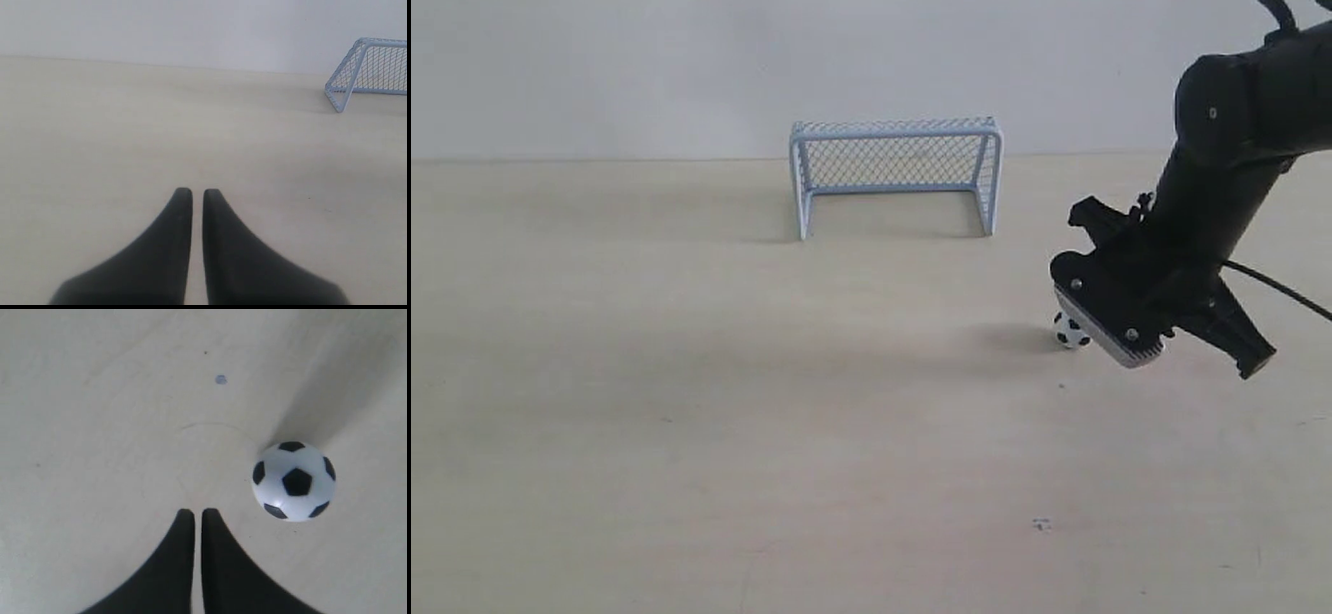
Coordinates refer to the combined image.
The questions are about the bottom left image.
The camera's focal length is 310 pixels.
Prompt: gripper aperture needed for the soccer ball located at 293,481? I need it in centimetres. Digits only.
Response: 3.2

